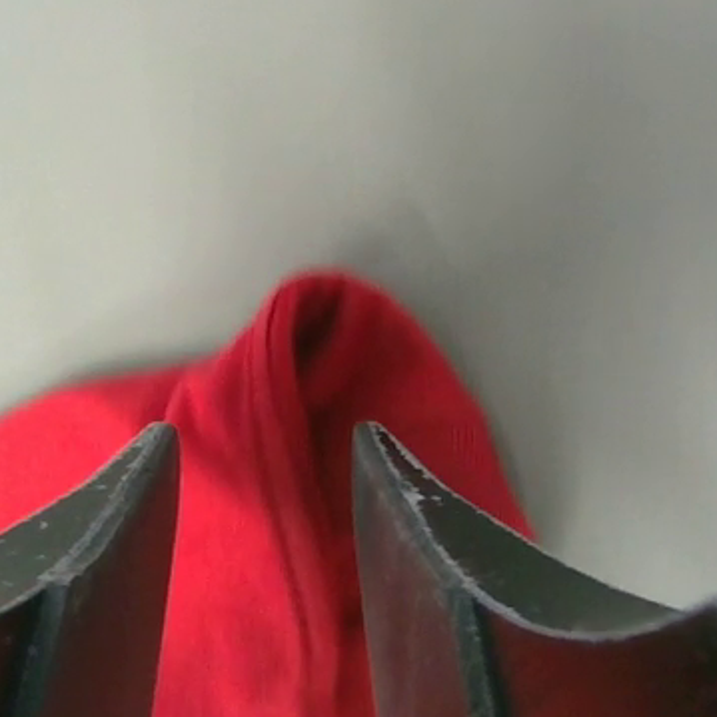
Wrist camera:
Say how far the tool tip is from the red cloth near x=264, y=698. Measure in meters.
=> 0.056 meters.
